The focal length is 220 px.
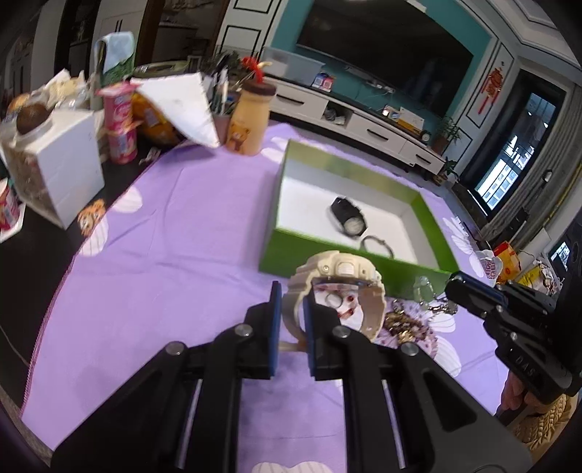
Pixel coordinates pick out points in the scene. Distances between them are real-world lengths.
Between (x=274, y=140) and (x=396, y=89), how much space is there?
1.963 meters

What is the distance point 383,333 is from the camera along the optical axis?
23.6cm

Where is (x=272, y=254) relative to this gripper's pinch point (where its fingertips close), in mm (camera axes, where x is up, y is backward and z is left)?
(11, -89, 17)

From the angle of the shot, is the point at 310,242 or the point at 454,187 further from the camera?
the point at 454,187

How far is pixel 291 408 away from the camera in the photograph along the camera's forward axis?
153 mm

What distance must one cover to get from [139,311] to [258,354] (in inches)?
6.49

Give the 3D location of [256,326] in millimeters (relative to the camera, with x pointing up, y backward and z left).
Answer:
(-39, -84, 14)

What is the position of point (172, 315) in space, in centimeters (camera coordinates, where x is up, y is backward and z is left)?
(-7.9, -17.7, 11.1)

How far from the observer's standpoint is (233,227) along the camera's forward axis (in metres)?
0.273

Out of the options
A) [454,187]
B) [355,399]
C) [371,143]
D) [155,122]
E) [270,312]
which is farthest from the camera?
[454,187]

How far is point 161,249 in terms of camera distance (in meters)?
0.217

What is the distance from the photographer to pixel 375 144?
1863 mm

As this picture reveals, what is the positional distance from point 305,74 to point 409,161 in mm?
1302

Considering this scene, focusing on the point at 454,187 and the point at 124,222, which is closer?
the point at 124,222

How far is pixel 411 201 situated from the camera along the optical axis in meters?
0.403

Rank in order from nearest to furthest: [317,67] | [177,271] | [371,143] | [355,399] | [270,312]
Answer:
[355,399], [270,312], [177,271], [317,67], [371,143]

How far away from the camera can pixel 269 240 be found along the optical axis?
0.673 feet

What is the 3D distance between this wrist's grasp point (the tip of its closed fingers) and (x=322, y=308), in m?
0.038

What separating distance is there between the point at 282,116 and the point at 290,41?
2.469 ft

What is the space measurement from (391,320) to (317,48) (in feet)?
6.827

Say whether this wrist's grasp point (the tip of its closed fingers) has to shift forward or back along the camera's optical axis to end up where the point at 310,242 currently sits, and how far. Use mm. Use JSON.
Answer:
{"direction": "forward", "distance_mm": 73}

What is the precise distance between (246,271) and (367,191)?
10.82 inches

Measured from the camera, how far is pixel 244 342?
7.3 cm

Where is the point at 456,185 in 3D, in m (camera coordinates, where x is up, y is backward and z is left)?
(0.628, -2.408, -2.283)

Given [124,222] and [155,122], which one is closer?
[124,222]

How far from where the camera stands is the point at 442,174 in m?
2.150

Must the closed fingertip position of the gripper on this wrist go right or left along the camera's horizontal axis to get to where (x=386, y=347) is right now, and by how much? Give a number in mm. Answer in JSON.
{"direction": "right", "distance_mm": 38}
